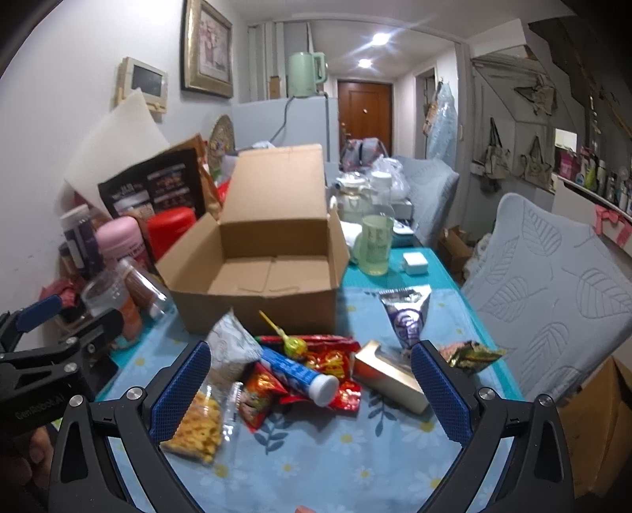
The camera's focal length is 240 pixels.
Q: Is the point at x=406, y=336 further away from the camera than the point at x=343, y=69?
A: No
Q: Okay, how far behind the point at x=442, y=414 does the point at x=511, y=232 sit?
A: 33.6 centimetres
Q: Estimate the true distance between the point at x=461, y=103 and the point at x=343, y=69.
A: 217.8 centimetres
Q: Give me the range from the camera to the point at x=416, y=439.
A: 19.3 centimetres
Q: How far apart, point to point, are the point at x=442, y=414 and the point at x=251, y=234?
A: 48.4 centimetres
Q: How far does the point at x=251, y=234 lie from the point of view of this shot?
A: 50.1 centimetres
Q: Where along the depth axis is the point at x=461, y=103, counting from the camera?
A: 132.3 centimetres
